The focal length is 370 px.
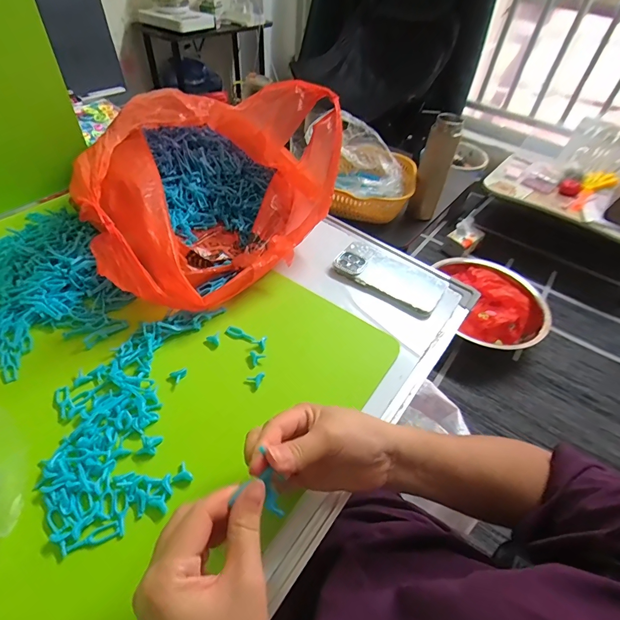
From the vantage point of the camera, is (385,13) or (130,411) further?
(385,13)

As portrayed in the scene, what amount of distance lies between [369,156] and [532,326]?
678mm

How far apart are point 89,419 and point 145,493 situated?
9.4 cm

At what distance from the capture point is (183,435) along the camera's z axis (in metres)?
0.37

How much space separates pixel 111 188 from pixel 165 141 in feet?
0.58

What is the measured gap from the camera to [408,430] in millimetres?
335

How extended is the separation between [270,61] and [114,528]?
72.33 inches

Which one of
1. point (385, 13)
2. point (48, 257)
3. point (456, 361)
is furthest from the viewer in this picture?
point (385, 13)

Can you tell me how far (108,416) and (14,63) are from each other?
626 mm

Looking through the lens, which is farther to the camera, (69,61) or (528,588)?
(69,61)

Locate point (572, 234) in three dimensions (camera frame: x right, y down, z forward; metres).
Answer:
(0.935, -0.270, 1.313)

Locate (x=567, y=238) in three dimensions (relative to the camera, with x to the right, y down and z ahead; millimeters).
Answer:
(961, -267, 1373)

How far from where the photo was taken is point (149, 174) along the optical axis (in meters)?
0.49

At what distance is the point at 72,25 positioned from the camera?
1168mm

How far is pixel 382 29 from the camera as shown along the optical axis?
53.44 inches

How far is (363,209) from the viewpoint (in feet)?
2.48

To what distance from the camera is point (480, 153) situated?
53.60 inches

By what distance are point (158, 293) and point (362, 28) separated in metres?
1.46

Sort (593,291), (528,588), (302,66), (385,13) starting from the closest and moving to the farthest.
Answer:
(528,588) → (593,291) → (385,13) → (302,66)

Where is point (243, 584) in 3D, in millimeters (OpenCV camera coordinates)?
(-39, 162, 217)

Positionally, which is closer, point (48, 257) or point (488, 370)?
point (48, 257)

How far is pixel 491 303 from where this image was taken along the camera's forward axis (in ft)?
3.39

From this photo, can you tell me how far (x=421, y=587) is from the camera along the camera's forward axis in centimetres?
27.7
